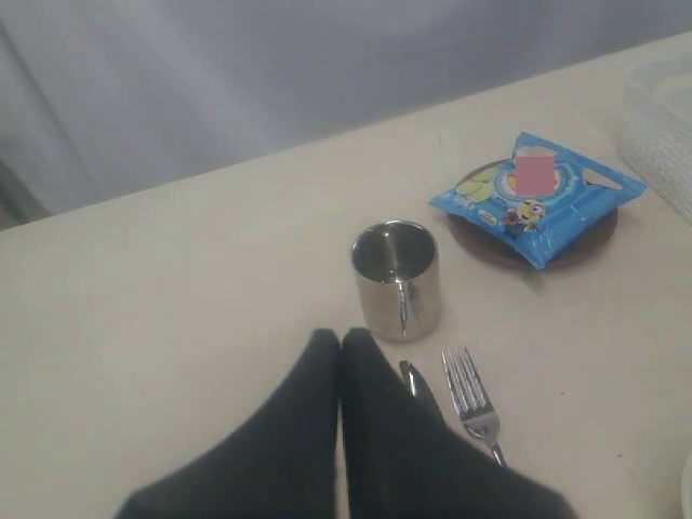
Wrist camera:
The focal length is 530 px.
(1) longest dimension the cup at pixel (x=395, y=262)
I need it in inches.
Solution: 3.9in.
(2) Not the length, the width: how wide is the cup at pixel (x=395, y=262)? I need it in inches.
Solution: 2.4in.
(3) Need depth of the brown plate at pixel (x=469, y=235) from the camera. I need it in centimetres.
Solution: 49.7cm.
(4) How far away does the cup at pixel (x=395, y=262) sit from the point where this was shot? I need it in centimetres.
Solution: 44.4cm.
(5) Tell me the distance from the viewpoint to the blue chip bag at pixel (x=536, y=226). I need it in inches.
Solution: 17.5in.
